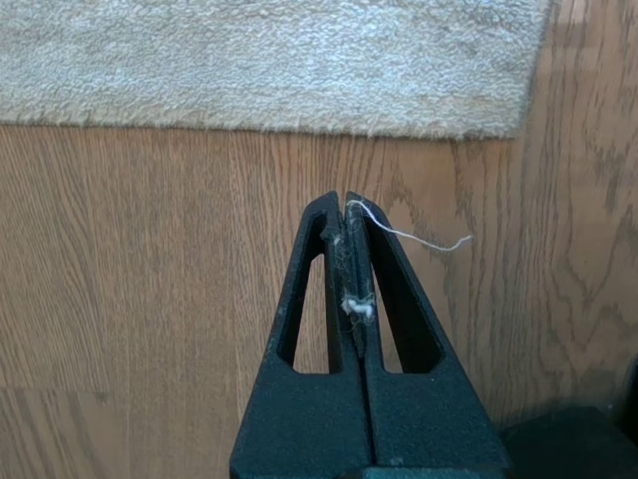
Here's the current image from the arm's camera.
Query: camera to pixel <550, 432> distance pls
Result: Approximately 48 cm.
Query: Which is nearer to us in this shot, pixel <362, 32> or pixel <42, 400>?
Result: Pixel <362, 32>.
Query: Which is the closer of the two, pixel <453, 138> or pixel <46, 350>?
Result: Pixel <453, 138>.
Query: camera to pixel <161, 55> distance pls
Result: Approximately 39 cm.
